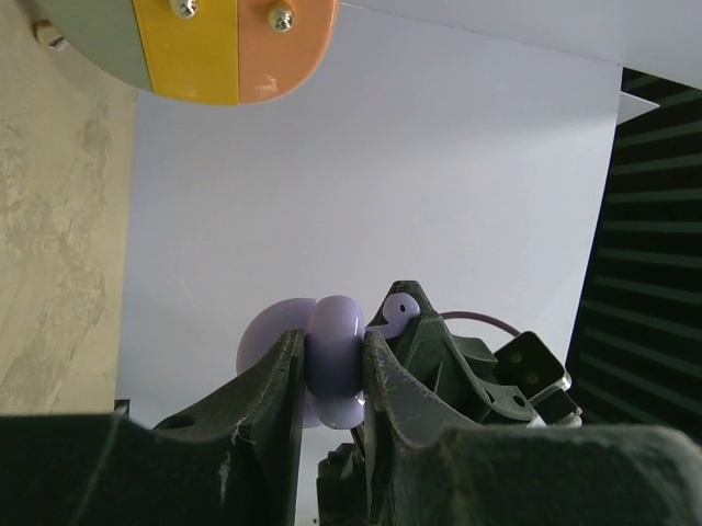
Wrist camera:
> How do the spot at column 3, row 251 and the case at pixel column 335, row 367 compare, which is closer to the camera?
Pretty sure it's the case at pixel column 335, row 367.
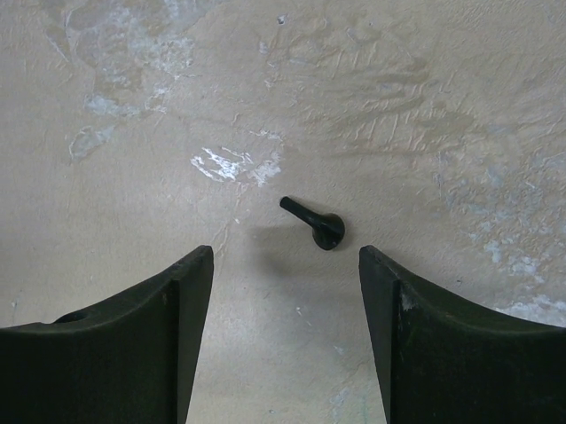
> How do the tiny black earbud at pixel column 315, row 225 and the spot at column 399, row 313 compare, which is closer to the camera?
Pretty sure it's the spot at column 399, row 313.
